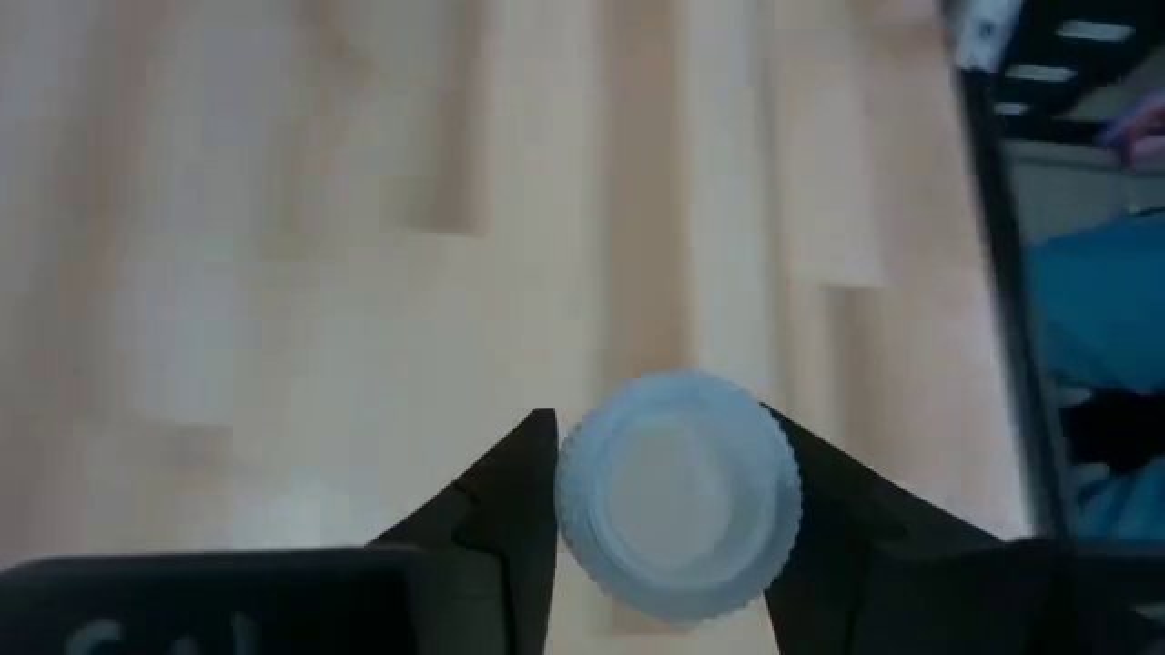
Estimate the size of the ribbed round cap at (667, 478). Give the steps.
True size ≈ 3.0 cm
Endpoints: (608, 399), (755, 596)
Size in the image = √((755 - 608)² + (596 - 399)²) = 246 px
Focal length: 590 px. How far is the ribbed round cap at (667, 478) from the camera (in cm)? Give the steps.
Distance = focal length · true size / size in the image = 590 · 3.0 / 246 = 7.2 cm
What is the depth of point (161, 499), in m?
0.20
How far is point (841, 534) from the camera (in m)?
0.07
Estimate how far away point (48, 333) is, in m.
0.21
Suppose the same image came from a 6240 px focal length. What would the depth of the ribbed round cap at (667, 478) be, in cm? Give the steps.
Distance = focal length · true size / size in the image = 6240 · 3.0 / 246 = 76.1 cm
